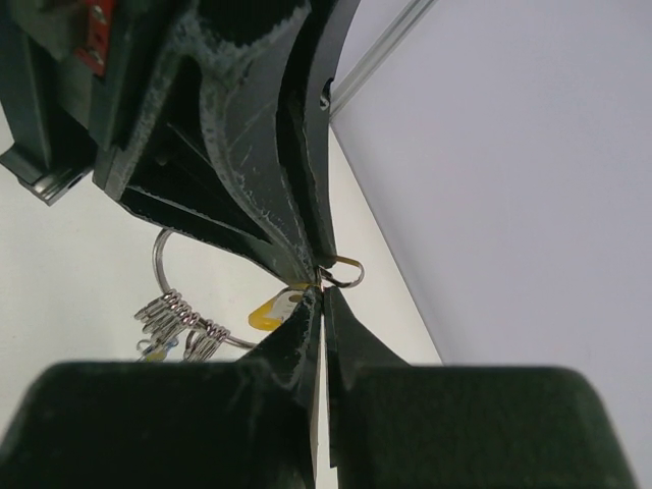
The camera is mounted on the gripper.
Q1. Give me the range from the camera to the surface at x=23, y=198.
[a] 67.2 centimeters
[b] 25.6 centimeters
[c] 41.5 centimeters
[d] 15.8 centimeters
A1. [c]

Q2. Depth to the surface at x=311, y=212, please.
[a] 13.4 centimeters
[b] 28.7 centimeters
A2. [a]

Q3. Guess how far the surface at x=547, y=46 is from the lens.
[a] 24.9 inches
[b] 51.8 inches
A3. [a]

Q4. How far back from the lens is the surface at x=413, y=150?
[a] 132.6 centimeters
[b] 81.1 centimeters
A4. [b]

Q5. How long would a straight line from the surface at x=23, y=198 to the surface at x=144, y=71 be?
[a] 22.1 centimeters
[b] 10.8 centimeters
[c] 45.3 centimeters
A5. [c]

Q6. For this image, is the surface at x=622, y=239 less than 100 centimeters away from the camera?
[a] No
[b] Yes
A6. [b]

